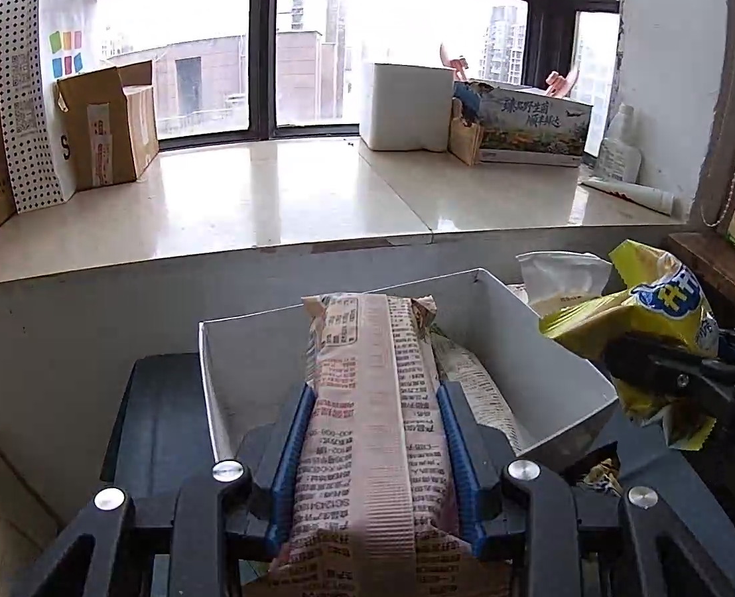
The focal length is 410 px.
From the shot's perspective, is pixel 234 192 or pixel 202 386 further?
pixel 234 192

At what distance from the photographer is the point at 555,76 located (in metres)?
0.745

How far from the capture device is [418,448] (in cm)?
10.0

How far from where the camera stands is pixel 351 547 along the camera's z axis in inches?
3.00

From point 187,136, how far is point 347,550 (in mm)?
950

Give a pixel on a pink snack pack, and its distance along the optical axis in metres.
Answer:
[367,446], 0.101 metres

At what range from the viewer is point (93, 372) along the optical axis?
1.445 feet

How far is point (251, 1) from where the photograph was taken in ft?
2.233

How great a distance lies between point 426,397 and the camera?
0.119 meters

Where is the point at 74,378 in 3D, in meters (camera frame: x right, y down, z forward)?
(-0.393, 0.109, 0.437)

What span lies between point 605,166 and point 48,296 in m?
0.979

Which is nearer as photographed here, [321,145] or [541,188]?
[541,188]

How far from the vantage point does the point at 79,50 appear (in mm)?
541

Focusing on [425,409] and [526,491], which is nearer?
[526,491]

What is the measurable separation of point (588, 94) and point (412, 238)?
751mm

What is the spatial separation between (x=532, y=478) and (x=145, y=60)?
0.970 m

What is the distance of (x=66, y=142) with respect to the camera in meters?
0.533

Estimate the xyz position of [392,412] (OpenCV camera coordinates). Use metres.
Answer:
(0.007, 0.032, 0.113)
